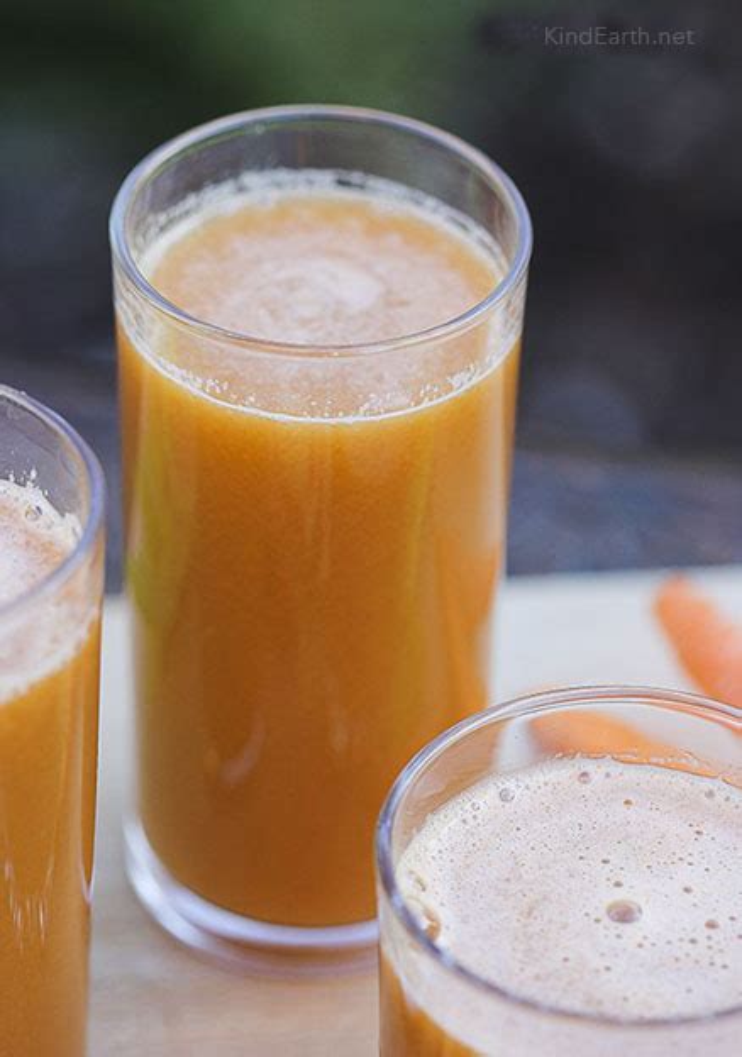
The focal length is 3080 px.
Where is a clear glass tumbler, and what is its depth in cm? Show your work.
Pixel: (302, 534)
Edges: (248, 954), (349, 114)
Size in the image = sqrt((349 - 248)**2 + (954 - 114)**2) = 846 px
Real size ~ 13.8 cm
Depth = focal length * real size / size in the image = 3080 * 13.8 / 846 = 50.2 cm
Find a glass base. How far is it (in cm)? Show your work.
Pixel: (236, 927)
Edges: (127, 873), (365, 964)
Size in the image = sqrt((365 - 127)**2 + (964 - 873)**2) = 255 px
Real size ~ 4.4 cm
Depth = focal length * real size / size in the image = 3080 * 4.4 / 255 = 53.1 cm
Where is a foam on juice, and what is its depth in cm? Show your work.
Pixel: (321, 260)
Edges: (151, 256), (500, 270)
Size in the image = sqrt((500 - 151)**2 + (270 - 256)**2) = 349 px
Real size ~ 5.8 cm
Depth = focal length * real size / size in the image = 3080 * 5.8 / 349 = 51.2 cm
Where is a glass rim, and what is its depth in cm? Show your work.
Pixel: (339, 117)
Edges: (112, 215), (529, 232)
Size in the image = sqrt((529 - 112)**2 + (232 - 215)**2) = 417 px
Real size ~ 6.8 cm
Depth = focal length * real size / size in the image = 3080 * 6.8 / 417 = 50.2 cm
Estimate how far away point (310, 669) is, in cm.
49.9
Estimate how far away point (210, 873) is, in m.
0.529
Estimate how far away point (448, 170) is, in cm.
51.8
